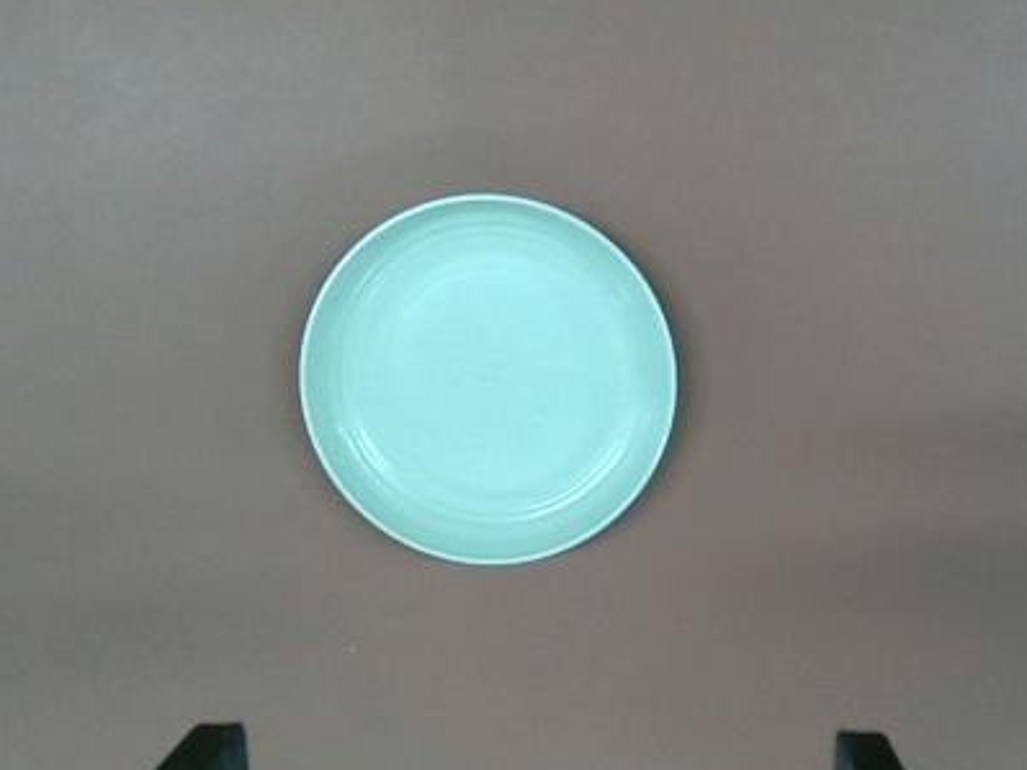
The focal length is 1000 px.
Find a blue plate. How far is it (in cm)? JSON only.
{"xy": [487, 348], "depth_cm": 54.3}
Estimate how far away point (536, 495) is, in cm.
55.6
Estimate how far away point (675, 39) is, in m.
0.520
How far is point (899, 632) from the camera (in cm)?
57.8
